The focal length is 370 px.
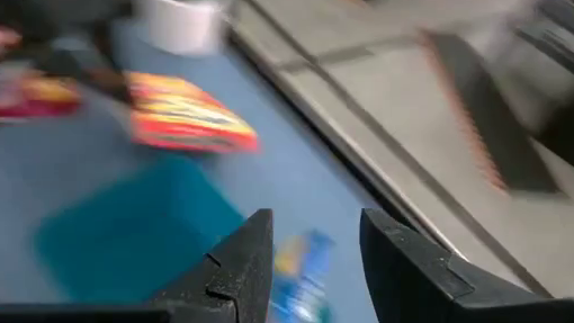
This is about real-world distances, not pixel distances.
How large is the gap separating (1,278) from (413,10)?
307.7 cm

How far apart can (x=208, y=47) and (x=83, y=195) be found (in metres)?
0.268

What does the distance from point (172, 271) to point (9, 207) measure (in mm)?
148

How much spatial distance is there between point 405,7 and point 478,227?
1.918m

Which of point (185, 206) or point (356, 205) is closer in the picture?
point (185, 206)

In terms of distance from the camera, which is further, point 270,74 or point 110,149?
point 270,74

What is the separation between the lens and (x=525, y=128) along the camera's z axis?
7.289 feet

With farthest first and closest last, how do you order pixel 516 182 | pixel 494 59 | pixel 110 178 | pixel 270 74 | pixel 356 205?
pixel 494 59, pixel 516 182, pixel 270 74, pixel 356 205, pixel 110 178

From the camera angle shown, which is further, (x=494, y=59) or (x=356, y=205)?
(x=494, y=59)

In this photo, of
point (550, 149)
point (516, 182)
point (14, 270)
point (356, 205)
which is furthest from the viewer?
point (550, 149)

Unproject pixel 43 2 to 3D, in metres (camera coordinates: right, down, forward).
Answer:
(-0.148, -0.097, 0.223)

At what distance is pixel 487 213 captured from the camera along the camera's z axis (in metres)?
1.690

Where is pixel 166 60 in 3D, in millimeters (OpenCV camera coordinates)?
(-156, -131, 476)

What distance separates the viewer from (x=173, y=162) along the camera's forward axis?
11.88 inches

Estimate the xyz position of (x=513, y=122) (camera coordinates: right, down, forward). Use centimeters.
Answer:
(140.0, -24.3, 223.3)

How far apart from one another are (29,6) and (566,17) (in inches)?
114.93

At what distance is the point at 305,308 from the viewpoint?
19.9 cm

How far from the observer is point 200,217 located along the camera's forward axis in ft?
1.111

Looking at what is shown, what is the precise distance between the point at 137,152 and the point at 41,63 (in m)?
0.145

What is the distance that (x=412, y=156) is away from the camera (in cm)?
178.7

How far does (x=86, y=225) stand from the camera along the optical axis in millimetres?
273

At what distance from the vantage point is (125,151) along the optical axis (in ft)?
1.226

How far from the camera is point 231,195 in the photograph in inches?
14.72
